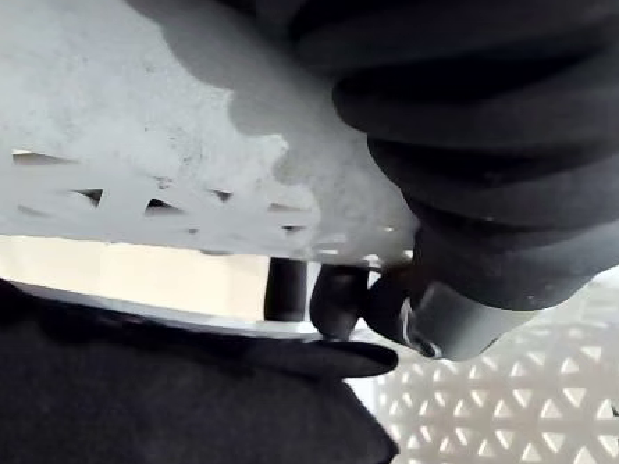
The spot at column 262, row 239 is less than 4.6 centimetres from camera, true?
(a) No
(b) Yes
(a) No
How far does the spot at column 427, row 317 lie from the point of view of this shot?
(a) 20.5 centimetres
(b) 10.5 centimetres
(c) 5.4 centimetres
(b) 10.5 centimetres
distance from camera to the spot at column 170, row 404?
(a) 20.6 centimetres
(b) 9.6 centimetres
(b) 9.6 centimetres
distance camera the spot at column 224, row 75
(a) 6.3 centimetres
(b) 9.3 centimetres
(a) 6.3 centimetres
How far is the spot at column 313, row 310 from where the picture was taken?
(a) 13.9 centimetres
(b) 23.1 centimetres
(a) 13.9 centimetres
How far away does the spot at column 253, row 345 sit from the point where this was shot?
(a) 11.8 centimetres
(b) 17.5 centimetres
(c) 7.9 centimetres
(a) 11.8 centimetres
